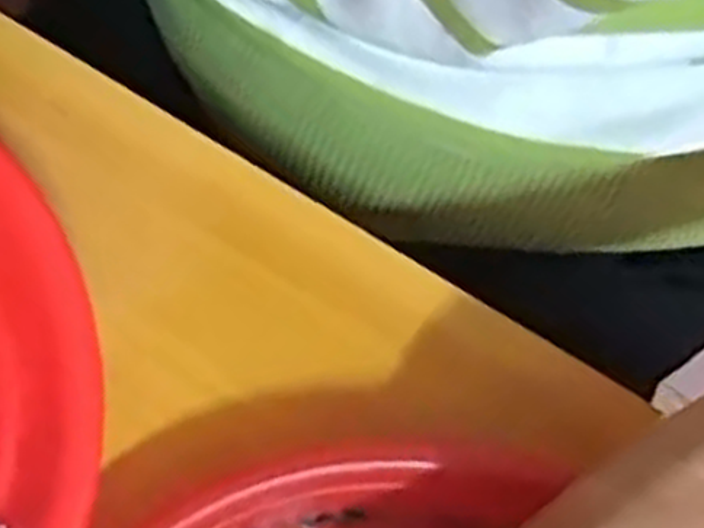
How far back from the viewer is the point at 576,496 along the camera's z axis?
0.28 m

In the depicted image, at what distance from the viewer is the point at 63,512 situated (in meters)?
0.30

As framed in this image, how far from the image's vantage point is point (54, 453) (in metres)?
0.30

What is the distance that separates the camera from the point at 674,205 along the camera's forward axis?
0.41 m

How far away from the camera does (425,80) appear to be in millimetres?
358

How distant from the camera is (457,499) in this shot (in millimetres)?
340

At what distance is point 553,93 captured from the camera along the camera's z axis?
0.35 m

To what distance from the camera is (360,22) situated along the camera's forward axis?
337 mm

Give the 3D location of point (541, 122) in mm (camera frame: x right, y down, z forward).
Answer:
(57, -44, 364)

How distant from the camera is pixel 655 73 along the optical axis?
1.155 ft

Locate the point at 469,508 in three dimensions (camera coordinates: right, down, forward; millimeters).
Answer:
(34, 75, 339)
